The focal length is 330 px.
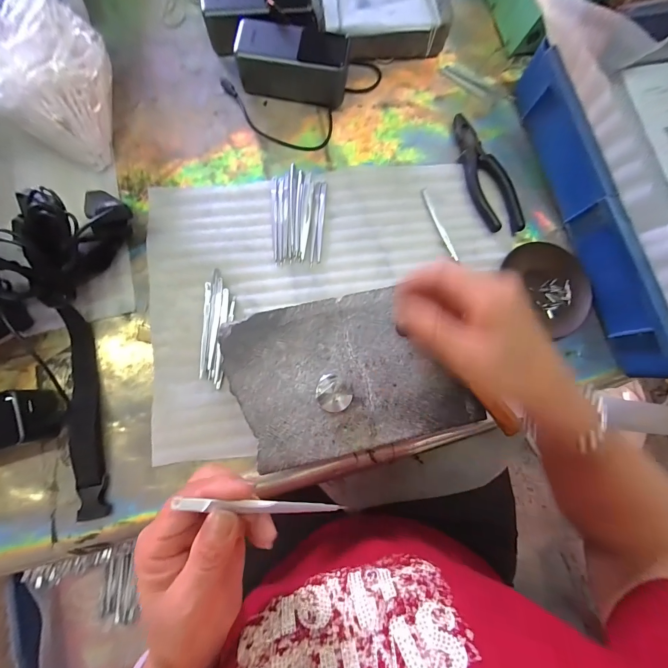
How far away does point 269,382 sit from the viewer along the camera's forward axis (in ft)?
1.03

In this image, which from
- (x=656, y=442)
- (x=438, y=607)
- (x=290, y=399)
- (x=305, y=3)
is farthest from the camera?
(x=656, y=442)

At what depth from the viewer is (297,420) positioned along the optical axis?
31.2 centimetres

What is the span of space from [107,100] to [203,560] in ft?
1.57

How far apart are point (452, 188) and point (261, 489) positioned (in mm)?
422

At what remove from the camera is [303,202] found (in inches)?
15.59

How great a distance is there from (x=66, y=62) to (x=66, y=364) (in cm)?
31.6

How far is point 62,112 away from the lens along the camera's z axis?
13.74 inches

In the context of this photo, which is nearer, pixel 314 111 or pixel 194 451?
pixel 194 451

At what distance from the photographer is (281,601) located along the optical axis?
0.840 ft

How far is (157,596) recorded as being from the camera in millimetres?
186

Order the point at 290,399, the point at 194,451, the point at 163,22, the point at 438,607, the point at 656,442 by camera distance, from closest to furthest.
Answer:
the point at 438,607 → the point at 290,399 → the point at 194,451 → the point at 163,22 → the point at 656,442

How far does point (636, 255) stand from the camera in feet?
1.10

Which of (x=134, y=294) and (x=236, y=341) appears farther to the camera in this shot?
(x=134, y=294)

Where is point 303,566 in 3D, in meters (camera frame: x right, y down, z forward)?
(-0.032, 0.246, 0.345)

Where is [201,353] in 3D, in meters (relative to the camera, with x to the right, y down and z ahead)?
(-0.147, 0.021, 0.361)

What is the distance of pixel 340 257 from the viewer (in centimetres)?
39.5

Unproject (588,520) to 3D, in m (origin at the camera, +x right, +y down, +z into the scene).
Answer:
(0.224, 0.163, 0.287)

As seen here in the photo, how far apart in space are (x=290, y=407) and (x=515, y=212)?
36.1 centimetres

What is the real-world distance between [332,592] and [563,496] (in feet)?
0.71

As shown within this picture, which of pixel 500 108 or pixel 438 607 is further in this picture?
pixel 500 108

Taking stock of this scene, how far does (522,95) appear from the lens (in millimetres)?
423

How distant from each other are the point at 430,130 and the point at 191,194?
317mm
